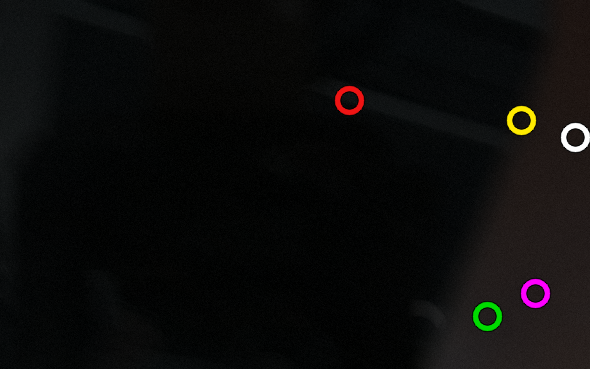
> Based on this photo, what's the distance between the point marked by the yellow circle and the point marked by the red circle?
2.5 centimetres.
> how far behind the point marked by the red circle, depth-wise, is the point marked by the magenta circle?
2.3 centimetres.
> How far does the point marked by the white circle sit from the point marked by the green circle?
3.3 centimetres.
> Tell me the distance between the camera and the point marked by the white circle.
7.4 centimetres.
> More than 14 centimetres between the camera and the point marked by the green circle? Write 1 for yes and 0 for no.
0
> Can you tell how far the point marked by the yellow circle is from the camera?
7.1 centimetres.
